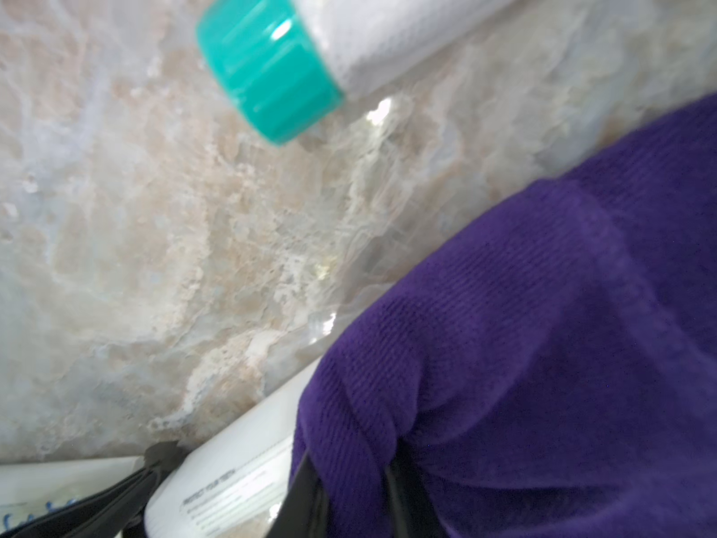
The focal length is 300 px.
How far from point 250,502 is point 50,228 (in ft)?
0.409

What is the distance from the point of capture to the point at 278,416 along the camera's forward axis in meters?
0.118

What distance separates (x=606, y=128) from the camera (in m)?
0.074

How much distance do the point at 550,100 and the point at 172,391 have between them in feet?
0.567

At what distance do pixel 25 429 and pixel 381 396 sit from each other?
0.217 metres

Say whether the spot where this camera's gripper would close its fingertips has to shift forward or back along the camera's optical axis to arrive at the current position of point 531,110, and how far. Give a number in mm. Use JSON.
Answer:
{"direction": "back", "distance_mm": 19}

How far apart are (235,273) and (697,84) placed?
13.7cm

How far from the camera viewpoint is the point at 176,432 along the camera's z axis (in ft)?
0.484

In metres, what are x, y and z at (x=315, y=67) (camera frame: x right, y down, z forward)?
(-0.008, -0.036, 0.058)

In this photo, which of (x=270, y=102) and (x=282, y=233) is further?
(x=282, y=233)

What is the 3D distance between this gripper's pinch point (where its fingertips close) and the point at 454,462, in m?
0.030

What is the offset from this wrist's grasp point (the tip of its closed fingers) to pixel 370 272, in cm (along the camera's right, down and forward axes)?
(0.1, -5.0, 0.6)

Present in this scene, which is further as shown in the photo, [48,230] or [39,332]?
[39,332]

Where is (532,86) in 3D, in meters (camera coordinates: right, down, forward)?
(0.044, -0.043, 0.075)

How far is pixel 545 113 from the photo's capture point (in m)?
0.076

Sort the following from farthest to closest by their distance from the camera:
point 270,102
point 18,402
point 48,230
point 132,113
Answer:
point 18,402 > point 48,230 > point 132,113 > point 270,102

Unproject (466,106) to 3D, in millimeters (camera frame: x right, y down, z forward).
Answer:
(29, -40, 79)

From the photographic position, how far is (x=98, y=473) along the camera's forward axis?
0.538ft

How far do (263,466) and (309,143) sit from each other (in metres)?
0.109

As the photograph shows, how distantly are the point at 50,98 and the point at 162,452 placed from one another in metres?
0.139

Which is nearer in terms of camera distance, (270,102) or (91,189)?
(270,102)

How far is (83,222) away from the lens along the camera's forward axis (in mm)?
115

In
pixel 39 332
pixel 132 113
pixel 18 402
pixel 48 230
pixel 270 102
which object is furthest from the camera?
pixel 18 402

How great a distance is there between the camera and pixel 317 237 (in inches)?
3.93

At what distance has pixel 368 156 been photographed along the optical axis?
0.088 meters

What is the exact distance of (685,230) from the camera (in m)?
0.074

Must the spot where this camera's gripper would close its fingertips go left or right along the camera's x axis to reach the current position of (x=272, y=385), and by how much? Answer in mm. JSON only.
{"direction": "left", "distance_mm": 38}
